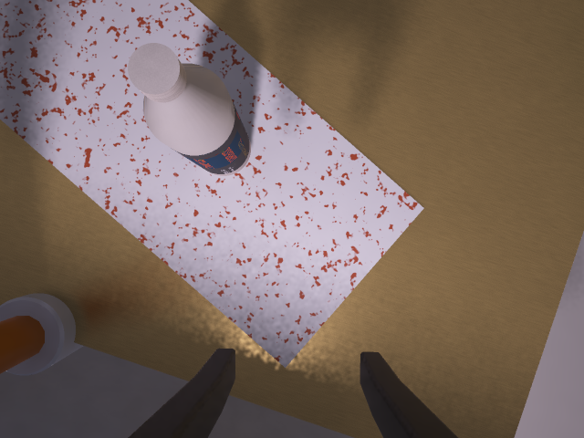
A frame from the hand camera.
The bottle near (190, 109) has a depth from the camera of 21.4 cm.
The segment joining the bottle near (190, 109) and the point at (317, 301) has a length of 26.4 cm.
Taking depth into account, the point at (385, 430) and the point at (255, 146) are 33.1 cm apart.
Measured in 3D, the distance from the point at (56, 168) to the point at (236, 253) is 24.3 cm.
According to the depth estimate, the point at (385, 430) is 10.7 cm from the camera.
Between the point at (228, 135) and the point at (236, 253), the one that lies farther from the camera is the point at (236, 253).
